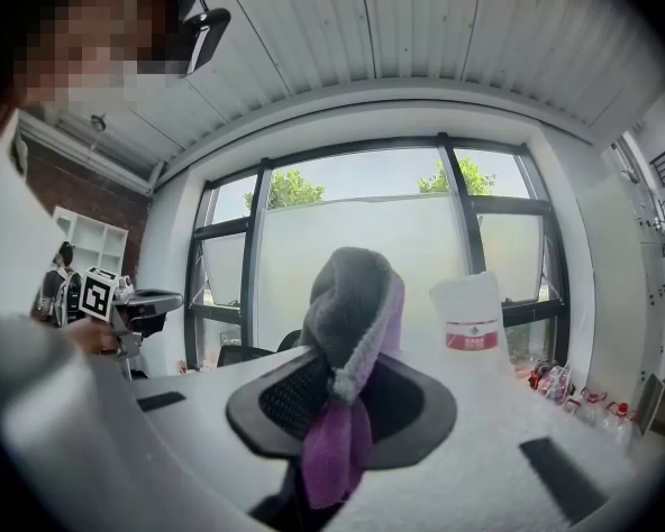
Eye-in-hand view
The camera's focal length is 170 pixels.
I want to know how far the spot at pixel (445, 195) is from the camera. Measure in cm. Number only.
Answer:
107.4
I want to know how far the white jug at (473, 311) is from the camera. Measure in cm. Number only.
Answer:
46.6
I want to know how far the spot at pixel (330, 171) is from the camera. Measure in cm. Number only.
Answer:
141.5
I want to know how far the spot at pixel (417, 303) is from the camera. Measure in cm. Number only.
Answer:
106.2
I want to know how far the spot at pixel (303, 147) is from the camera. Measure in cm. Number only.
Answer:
139.3
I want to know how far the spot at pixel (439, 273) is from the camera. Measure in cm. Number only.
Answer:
104.0
